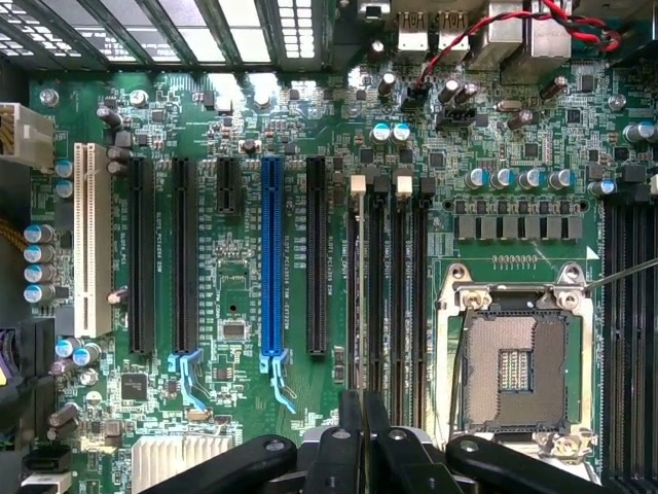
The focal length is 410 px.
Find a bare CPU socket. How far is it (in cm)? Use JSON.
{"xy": [514, 360], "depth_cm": 19.4}
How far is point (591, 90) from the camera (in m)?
0.193
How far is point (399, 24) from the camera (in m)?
0.176
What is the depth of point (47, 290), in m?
0.186
